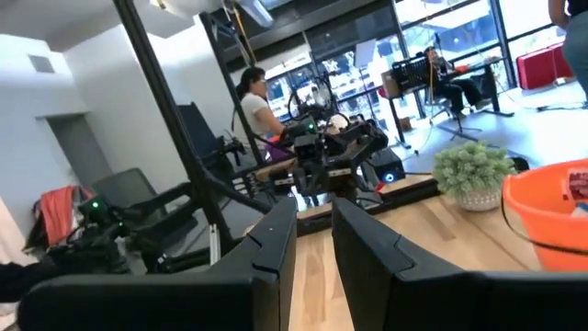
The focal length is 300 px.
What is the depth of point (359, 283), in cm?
8.0
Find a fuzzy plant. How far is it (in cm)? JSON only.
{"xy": [472, 168], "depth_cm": 57.8}
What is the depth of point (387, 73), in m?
4.304
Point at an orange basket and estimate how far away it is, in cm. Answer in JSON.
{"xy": [536, 192], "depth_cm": 42.4}
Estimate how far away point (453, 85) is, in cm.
431.7
